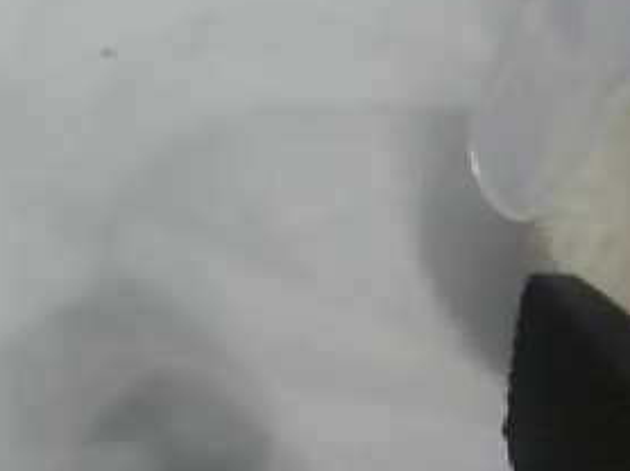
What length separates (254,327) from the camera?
0.169 metres

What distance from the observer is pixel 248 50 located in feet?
0.663

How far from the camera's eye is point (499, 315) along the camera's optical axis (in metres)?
0.176

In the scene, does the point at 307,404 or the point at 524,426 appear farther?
the point at 307,404

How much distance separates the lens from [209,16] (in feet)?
0.675

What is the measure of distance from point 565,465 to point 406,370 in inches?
2.23

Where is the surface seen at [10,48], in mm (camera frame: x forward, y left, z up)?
(193, 51, 31)

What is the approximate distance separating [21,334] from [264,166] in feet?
0.156

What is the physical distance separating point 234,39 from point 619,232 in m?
0.079

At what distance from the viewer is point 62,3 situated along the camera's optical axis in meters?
0.201

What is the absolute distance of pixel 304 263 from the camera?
0.582ft

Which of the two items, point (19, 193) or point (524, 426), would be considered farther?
point (19, 193)

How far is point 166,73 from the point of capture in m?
0.195

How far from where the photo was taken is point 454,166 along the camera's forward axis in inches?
7.65

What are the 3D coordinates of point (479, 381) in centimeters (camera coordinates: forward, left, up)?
(16.9, -2.3, -2.0)

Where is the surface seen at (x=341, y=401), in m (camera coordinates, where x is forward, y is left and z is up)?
(0.164, -0.003, -0.022)

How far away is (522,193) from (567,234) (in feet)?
0.129

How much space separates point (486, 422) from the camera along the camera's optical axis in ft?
0.545

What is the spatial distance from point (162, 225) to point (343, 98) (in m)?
0.042
